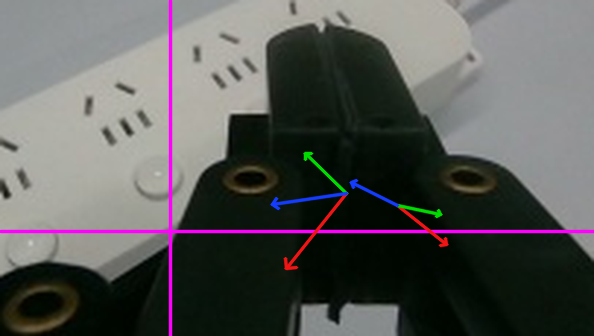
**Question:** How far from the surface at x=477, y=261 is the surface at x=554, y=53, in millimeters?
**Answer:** roughly 239 millimetres

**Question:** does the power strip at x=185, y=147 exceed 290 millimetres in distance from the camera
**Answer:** no

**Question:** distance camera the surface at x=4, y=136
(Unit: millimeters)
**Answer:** roughly 200 millimetres

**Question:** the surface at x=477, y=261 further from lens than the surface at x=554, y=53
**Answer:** no

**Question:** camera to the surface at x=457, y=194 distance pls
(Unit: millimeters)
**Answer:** roughly 77 millimetres

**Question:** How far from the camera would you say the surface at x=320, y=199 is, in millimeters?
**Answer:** roughly 88 millimetres

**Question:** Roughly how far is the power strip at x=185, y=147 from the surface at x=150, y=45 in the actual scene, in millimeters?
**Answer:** roughly 44 millimetres

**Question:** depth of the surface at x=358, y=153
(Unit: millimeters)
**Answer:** roughly 85 millimetres

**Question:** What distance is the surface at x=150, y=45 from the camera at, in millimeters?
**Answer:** roughly 222 millimetres

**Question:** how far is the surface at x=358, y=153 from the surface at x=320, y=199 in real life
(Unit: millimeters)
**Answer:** roughly 9 millimetres

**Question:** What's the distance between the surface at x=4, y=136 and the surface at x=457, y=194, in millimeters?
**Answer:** roughly 167 millimetres

